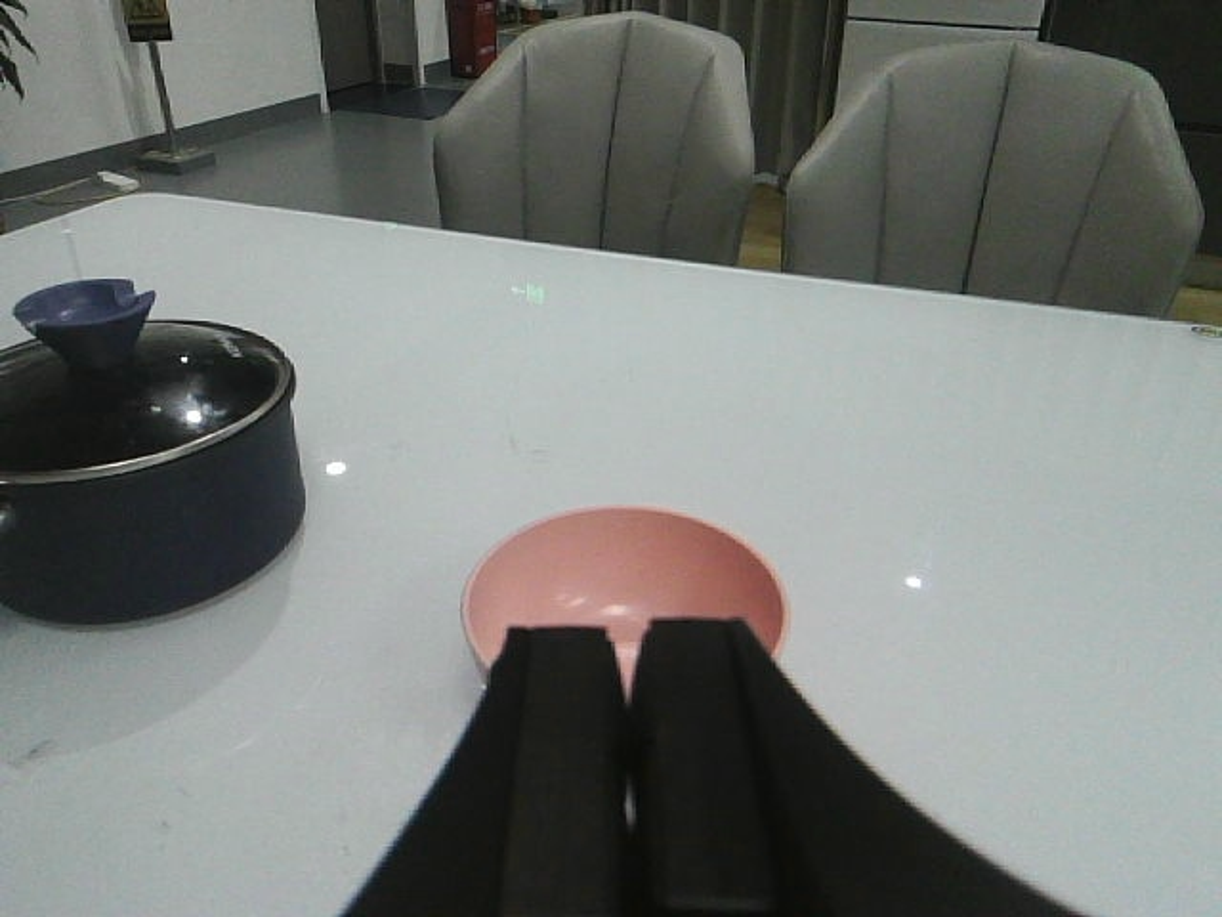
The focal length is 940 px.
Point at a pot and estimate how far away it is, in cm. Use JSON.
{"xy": [149, 469], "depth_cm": 41.5}
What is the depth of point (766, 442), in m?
0.620
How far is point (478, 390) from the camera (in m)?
0.679
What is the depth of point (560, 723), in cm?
9.5
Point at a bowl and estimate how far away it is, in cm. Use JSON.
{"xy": [613, 568], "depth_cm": 44.2}
